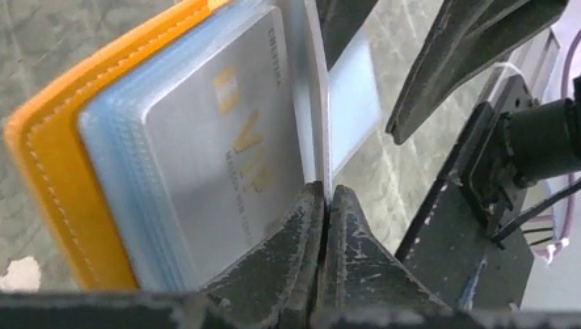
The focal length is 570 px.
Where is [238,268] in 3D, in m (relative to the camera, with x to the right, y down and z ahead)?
(-0.008, 0.016, 0.093)

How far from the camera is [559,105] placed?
0.437 metres

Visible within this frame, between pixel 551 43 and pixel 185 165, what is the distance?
66.6 centimetres

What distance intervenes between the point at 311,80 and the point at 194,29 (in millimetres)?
43

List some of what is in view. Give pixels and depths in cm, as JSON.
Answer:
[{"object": "card holder", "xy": [58, 157], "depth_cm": 11.4}]

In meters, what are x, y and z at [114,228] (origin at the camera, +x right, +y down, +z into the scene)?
(-0.037, 0.013, 0.127)

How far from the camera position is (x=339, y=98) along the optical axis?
0.214 meters

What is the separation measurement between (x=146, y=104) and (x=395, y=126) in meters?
0.082

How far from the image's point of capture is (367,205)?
33.3 cm

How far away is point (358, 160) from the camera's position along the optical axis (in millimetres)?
337

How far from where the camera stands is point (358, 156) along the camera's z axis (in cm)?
33.8

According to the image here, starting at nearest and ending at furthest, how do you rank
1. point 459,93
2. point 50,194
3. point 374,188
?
point 50,194, point 374,188, point 459,93

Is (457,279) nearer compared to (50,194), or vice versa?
(50,194)

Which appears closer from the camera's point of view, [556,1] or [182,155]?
[182,155]

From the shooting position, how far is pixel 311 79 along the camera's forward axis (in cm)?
16.6

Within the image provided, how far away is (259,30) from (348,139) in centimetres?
9.1

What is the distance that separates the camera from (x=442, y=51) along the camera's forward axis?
156 millimetres

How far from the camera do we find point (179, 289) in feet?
0.449
